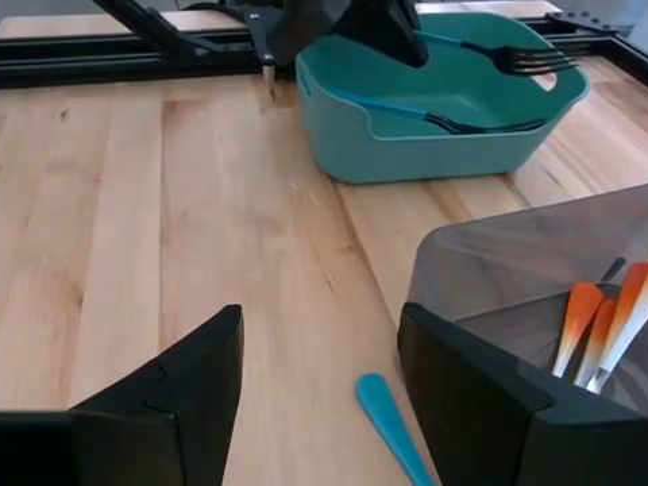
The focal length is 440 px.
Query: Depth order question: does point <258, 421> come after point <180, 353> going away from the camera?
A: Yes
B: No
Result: A
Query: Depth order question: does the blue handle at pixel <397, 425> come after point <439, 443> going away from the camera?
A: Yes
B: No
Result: A
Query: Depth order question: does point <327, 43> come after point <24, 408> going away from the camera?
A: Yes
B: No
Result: A
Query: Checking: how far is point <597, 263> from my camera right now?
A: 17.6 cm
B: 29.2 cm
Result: B
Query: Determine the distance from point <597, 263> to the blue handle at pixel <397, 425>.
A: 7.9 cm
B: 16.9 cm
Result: B
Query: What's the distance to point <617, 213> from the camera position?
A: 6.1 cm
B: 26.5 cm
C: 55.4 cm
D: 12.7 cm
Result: B
